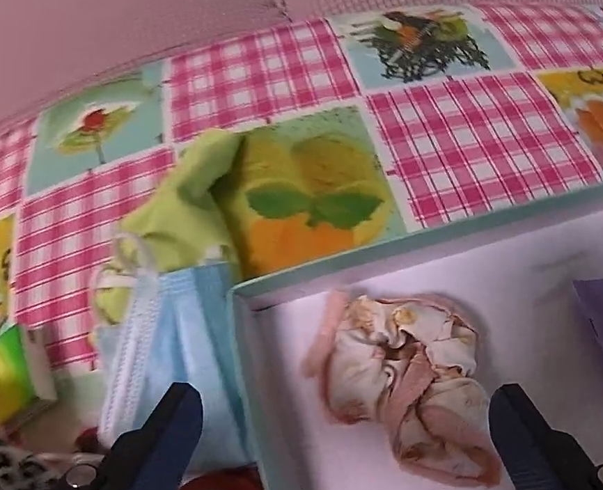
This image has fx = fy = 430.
Tell me how far it is between the checked tablecloth seen at x=269, y=90 and pixel x=411, y=481. Report lengths in centimetres. Just the number. -> 24.1
Which object, pixel x=149, y=333 or pixel x=77, y=286, has more distance to the camera? -> pixel x=77, y=286
If I'm looking through this camera, how far away is pixel x=522, y=1? Report lengths in centimetres. Just the number. -> 30.8
